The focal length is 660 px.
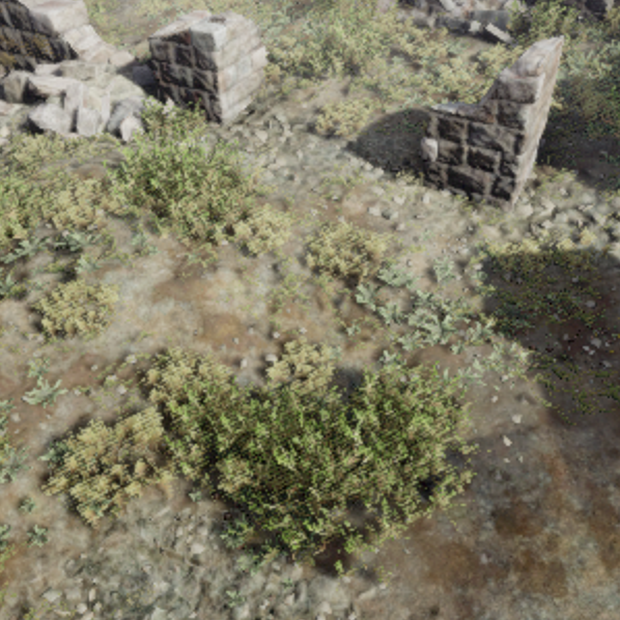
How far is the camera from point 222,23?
399 inches

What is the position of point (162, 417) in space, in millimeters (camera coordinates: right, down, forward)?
(-1493, 1093, 6695)

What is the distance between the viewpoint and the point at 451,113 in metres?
8.57

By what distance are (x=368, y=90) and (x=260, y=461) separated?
706 centimetres

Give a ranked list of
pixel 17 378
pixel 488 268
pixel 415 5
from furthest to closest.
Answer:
pixel 415 5
pixel 488 268
pixel 17 378

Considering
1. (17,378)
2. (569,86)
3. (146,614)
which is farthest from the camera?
(569,86)

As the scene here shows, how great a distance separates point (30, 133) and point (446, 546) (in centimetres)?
878

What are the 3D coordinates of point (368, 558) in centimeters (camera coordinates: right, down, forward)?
(53, 228, 609)

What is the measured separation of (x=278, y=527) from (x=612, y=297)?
15.8 feet

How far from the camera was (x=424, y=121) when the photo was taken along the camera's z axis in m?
10.1

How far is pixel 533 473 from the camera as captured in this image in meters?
6.56

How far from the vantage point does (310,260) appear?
8.27 meters

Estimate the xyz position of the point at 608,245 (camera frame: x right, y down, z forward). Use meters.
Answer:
(3.71, -0.80, 8.32)

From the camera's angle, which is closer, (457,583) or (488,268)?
(457,583)

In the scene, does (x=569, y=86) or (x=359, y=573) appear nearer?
(x=359, y=573)

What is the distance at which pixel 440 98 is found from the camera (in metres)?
10.7

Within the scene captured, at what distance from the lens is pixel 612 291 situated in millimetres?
8069

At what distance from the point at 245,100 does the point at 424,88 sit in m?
2.92

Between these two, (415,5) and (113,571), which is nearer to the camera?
(113,571)

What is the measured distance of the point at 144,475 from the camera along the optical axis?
651cm

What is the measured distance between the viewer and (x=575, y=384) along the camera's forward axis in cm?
725

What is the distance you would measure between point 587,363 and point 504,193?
2.62 meters

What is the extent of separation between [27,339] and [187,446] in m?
2.36
